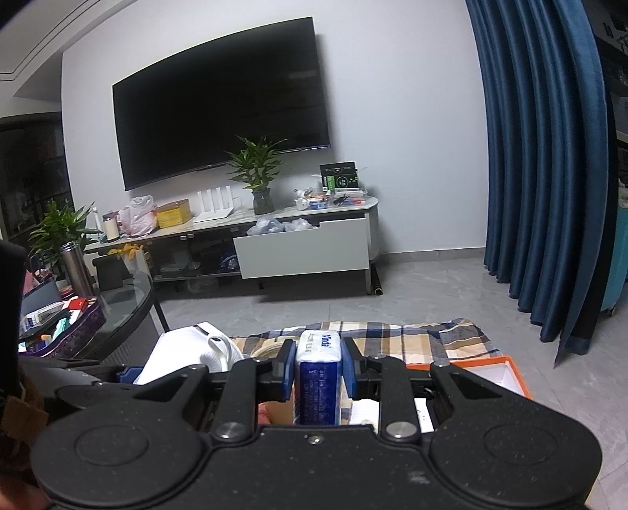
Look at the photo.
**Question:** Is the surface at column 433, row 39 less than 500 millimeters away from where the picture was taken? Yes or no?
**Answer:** No

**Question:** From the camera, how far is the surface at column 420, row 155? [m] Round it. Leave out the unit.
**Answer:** 1.41

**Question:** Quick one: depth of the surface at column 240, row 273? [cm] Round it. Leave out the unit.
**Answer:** 141

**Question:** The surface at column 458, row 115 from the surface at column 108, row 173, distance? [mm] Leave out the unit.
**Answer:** 2303

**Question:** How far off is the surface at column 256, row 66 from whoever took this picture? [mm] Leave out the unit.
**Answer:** 1251

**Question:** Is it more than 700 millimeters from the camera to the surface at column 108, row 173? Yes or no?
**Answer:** Yes

